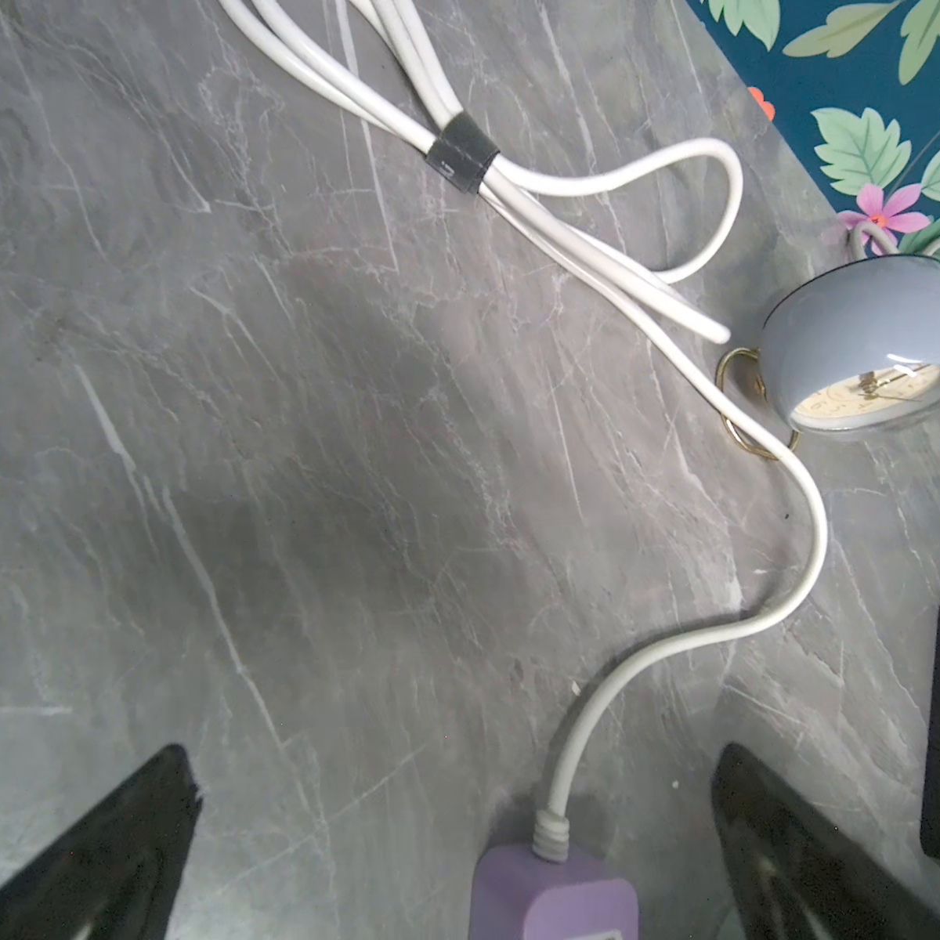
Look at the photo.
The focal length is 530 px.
0.01 m wide hole, the black strip located at 464,151 pass or not
=> No.
From the camera, how far is the black strip located at 464,151 (metres)?
=> 0.218 m.
